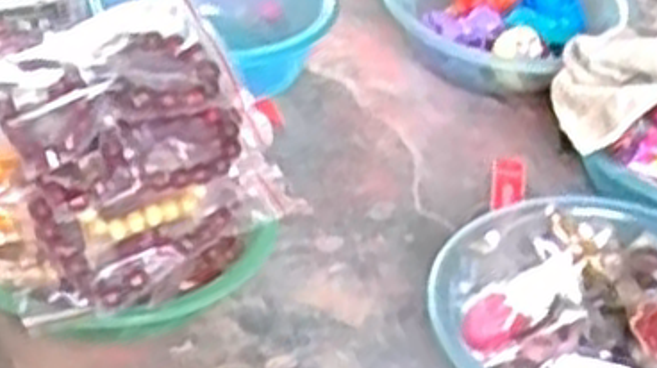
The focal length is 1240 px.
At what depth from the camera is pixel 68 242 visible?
31.49 inches

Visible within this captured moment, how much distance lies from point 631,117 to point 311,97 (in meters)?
0.300

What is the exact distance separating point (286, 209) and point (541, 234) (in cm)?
17.8

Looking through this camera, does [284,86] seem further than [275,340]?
Yes

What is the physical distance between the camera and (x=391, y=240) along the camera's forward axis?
3.207 feet

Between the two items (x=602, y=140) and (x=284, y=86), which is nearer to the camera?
(x=602, y=140)

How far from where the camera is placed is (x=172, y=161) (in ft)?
2.625

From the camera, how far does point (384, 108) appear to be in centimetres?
111.6

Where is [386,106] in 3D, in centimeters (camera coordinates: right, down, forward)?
(5.2, -7.0, 111.7)

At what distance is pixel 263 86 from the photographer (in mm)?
1074

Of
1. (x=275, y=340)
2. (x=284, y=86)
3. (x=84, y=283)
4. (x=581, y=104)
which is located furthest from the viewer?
(x=284, y=86)

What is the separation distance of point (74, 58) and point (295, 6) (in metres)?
0.422

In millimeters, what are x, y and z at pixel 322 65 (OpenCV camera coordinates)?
(-6, -112, 1166)

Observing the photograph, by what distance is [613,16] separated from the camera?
1.155 metres

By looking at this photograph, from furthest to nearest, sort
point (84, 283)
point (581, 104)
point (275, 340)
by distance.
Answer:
point (581, 104)
point (275, 340)
point (84, 283)

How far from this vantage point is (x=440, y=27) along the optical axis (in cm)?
113.2

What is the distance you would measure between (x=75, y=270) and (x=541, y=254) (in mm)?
313

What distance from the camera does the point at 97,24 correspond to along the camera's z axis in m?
0.858

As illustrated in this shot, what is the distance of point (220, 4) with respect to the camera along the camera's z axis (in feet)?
3.888

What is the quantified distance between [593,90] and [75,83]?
16.43 inches

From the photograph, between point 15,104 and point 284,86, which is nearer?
point 15,104

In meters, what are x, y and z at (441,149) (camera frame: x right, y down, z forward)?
(0.098, -0.030, 1.080)

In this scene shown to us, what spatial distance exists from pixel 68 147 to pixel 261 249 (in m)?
0.153
